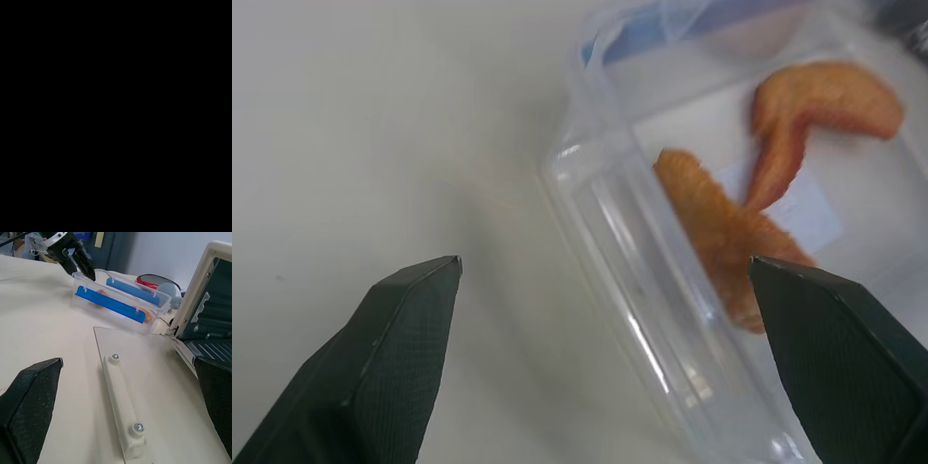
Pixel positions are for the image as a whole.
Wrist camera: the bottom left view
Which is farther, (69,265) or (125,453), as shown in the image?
(69,265)

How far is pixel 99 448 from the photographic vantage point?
17.5cm

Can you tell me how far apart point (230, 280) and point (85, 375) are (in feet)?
0.869

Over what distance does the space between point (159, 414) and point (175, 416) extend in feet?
0.069

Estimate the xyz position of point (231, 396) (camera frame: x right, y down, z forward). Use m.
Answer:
(0.043, 0.018, 0.069)

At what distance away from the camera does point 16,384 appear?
0.068 metres

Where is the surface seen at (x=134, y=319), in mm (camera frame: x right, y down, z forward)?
(36, -54, 365)

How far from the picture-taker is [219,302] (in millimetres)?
313

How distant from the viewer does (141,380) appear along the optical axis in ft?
0.873

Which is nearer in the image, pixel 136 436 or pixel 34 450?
pixel 34 450

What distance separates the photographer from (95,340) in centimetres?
32.8

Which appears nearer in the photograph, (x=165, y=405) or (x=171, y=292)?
(x=165, y=405)

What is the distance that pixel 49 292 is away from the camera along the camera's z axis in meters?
0.444

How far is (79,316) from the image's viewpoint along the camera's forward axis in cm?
38.8

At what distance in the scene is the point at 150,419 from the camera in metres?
0.213

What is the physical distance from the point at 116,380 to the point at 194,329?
0.192m

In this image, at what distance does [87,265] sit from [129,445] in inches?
14.59
